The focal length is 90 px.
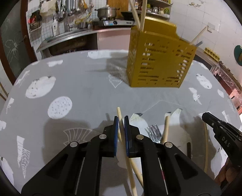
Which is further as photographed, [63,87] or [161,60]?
[63,87]

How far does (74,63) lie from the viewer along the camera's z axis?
26.9cm

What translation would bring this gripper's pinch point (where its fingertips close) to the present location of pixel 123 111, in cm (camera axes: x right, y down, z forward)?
(0.4, -0.7, 3.9)

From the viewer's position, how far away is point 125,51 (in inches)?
12.89

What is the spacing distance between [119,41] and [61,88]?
3.462 ft

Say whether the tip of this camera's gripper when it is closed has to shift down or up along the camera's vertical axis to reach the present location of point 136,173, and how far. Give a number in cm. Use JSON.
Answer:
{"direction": "down", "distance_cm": 7.3}

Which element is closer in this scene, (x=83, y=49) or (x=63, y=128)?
(x=63, y=128)

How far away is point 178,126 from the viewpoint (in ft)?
0.49

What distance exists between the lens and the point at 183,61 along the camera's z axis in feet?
0.55

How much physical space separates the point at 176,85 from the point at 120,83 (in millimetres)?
152

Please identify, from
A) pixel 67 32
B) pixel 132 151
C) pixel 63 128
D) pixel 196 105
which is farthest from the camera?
pixel 67 32

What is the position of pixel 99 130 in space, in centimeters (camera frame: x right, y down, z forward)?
(-3.4, 5.7, 14.2)

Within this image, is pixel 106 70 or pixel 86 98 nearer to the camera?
pixel 86 98

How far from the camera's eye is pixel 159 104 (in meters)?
0.18

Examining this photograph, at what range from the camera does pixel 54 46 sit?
63.1cm

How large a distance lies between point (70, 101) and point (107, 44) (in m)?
0.97

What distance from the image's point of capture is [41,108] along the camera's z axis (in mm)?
152

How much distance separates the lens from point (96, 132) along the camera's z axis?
14.0 centimetres

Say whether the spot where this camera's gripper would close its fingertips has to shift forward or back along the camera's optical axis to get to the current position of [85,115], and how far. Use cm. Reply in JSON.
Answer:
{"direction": "forward", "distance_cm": 2.7}

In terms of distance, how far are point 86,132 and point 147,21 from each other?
0.26 m

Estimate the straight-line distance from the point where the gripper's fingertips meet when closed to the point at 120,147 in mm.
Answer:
43

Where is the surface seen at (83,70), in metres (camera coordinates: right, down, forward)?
(-0.105, -0.073, 0.243)

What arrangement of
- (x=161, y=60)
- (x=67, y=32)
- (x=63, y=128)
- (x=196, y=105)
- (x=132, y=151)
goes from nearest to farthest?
1. (x=132, y=151)
2. (x=63, y=128)
3. (x=161, y=60)
4. (x=196, y=105)
5. (x=67, y=32)

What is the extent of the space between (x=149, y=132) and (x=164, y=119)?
42mm

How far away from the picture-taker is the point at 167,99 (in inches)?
7.65

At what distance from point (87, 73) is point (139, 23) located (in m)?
0.18

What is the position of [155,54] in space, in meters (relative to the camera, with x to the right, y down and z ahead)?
(0.066, -0.079, 0.156)
